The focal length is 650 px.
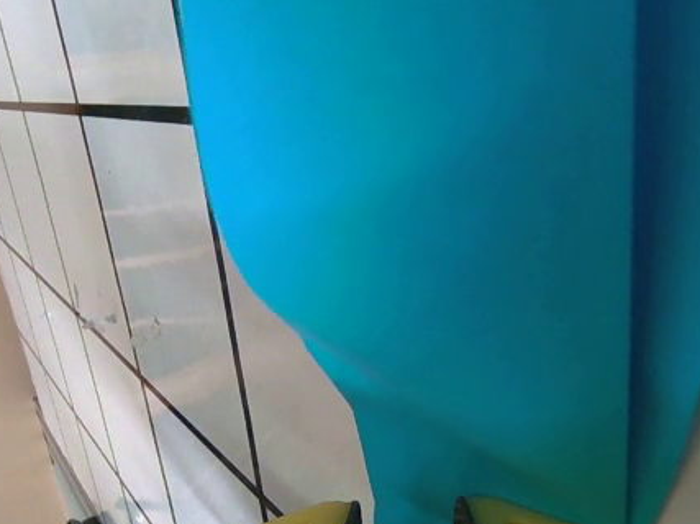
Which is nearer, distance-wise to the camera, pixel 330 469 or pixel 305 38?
pixel 305 38

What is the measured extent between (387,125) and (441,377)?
33mm

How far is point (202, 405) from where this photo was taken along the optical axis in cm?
19.6

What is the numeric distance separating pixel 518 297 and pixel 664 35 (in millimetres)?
31

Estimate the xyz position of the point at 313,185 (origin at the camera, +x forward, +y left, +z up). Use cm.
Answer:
(9.5, 0.5, 1.1)

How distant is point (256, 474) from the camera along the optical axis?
172 millimetres

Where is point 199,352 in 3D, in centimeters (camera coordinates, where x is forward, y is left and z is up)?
(18.6, 4.2, -2.6)

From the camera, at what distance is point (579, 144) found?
0.063m

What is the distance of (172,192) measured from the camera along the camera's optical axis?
0.554 ft

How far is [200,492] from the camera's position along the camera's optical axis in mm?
225

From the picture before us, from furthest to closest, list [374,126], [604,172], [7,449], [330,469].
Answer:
[7,449], [330,469], [374,126], [604,172]

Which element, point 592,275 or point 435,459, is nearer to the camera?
point 592,275

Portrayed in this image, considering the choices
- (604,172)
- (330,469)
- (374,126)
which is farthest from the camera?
(330,469)

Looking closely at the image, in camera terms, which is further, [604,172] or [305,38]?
[305,38]

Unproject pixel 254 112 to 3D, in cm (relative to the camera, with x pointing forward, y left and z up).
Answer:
(10.0, 1.4, 2.3)

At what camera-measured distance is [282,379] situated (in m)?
0.142

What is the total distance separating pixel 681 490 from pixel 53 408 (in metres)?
0.571

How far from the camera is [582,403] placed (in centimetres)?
7.0

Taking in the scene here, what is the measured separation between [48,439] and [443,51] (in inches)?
27.47

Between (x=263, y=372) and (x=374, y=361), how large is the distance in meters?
0.061

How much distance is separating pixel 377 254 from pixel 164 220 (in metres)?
0.107

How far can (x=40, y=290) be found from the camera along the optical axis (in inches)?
16.50

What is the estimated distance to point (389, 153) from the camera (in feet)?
0.268
